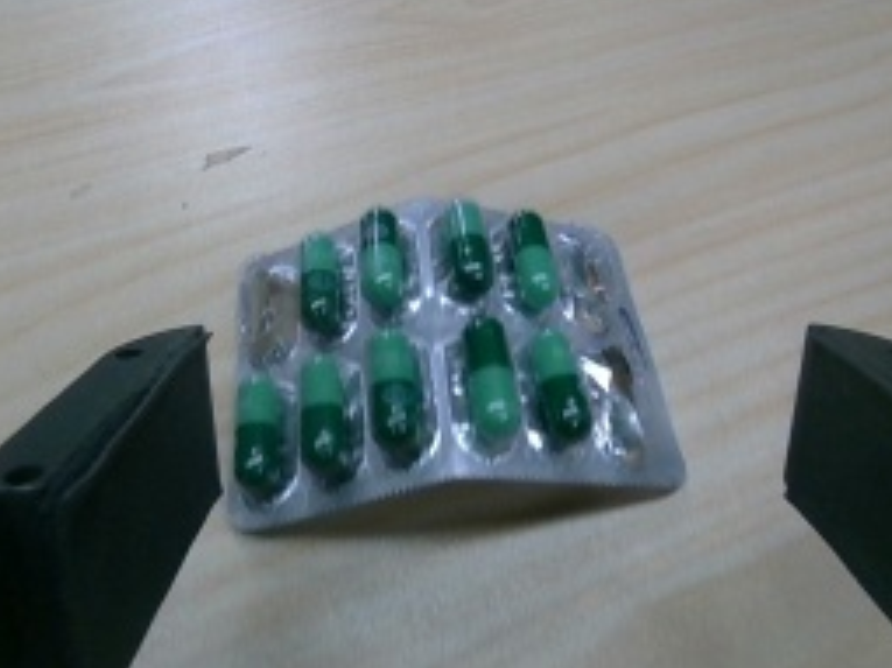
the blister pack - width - 7.6 cm
